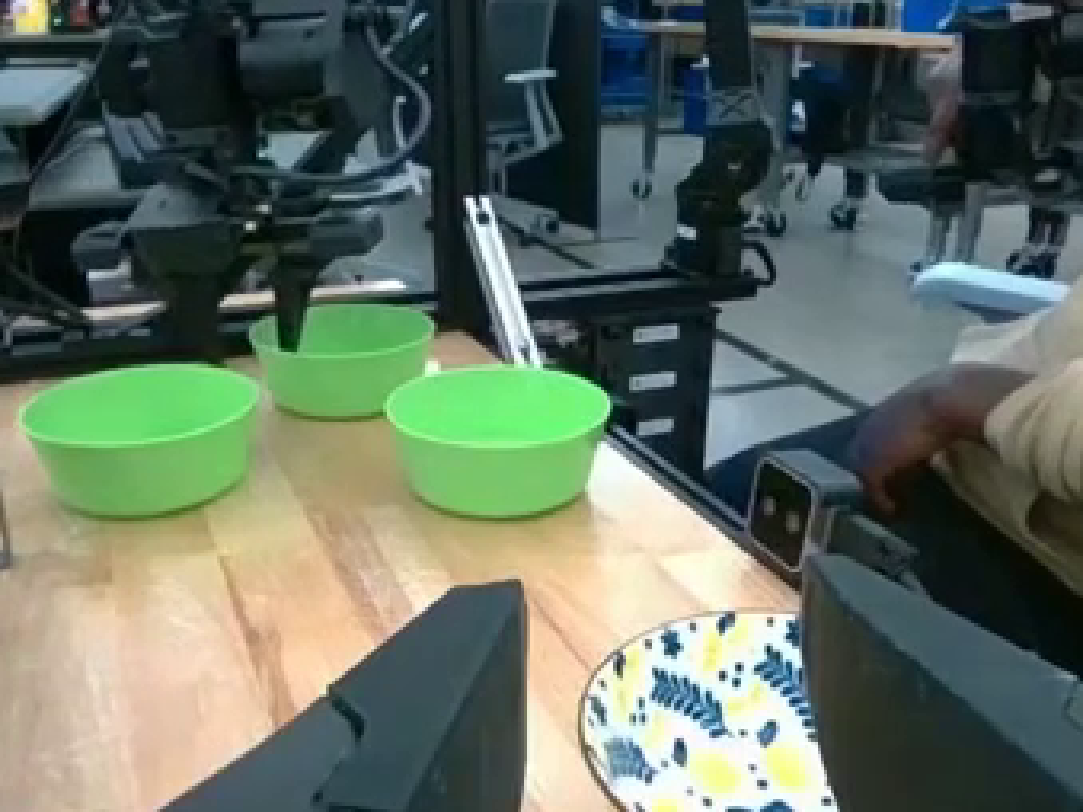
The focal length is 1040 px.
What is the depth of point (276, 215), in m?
0.602
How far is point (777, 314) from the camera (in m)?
3.019
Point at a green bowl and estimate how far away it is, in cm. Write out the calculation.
Location: (496, 461)
Edge pixels: (397, 442), (599, 442)
Size in the image = 599 - 397 = 202 px
Physical size ≈ 10.0 cm
Distance from the camera = focal length * physical size / size in the image = 1040 * 10.0 / 202 = 51.5 cm
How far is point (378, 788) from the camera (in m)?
0.061
